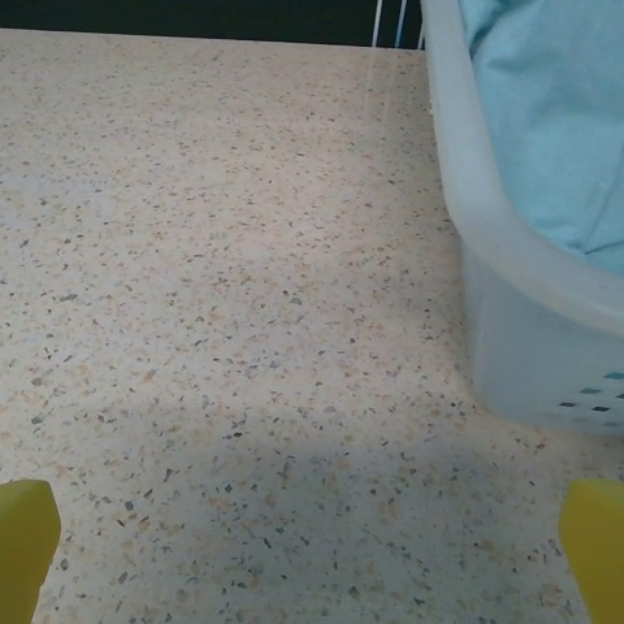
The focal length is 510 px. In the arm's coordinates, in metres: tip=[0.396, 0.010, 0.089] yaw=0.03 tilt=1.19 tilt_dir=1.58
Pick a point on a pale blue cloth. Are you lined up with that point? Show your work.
Pale blue cloth: at (597, 94)
Where the gripper would land, going straight down: (293, 607)
Error right in the picture ≈ 0.126 m
Error up in the picture ≈ 0.179 m
Picture right, in the arm's axes = (cos(yaw), sin(yaw)) = (cos(0.03), sin(0.03)) = (1.000, 0.030)
Picture up, in the arm's axes = (-sin(yaw), cos(yaw)) = (-0.030, 1.000)
Move = error right × picture right + error up × picture up = 0.126 × (1.000, 0.030) + 0.179 × (-0.030, 1.000) = (0.121, 0.183) m
New position = tip + move = (0.396, 0.010) + (0.121, 0.183) = (0.517, 0.193) m
Distance to move = √(0.121² + 0.183²) = 0.219 m
Lined up (within 0.02 m)? 0.219 ≥ 0.02, so no
